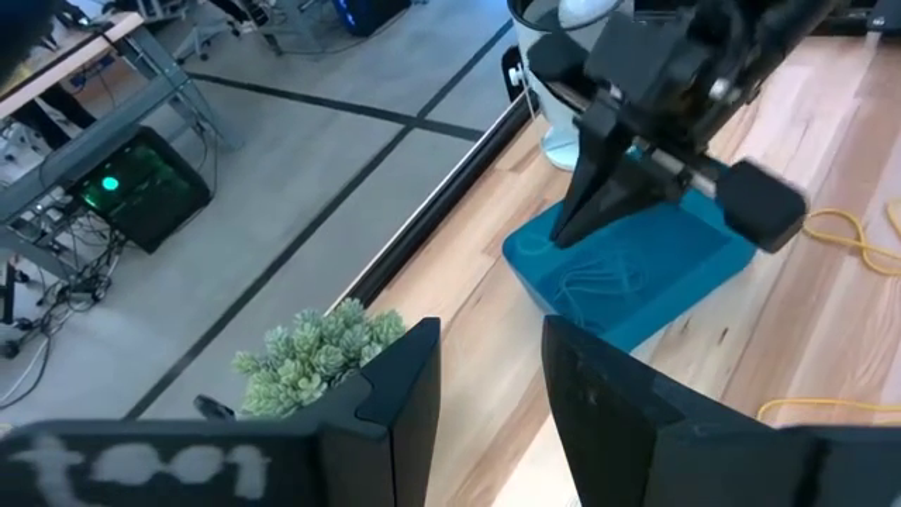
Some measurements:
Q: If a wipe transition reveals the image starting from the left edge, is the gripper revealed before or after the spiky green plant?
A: after
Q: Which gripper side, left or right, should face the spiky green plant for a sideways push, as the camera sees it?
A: left
